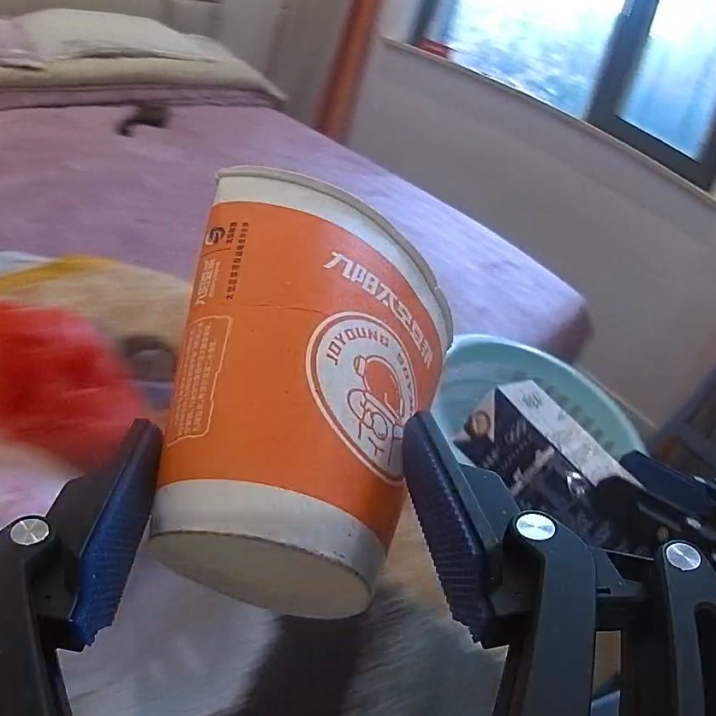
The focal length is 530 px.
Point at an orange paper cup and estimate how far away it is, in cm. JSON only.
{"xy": [307, 390], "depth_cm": 10.2}
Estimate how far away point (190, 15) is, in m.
2.14
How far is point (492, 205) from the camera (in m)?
2.04
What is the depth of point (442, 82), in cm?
208.4
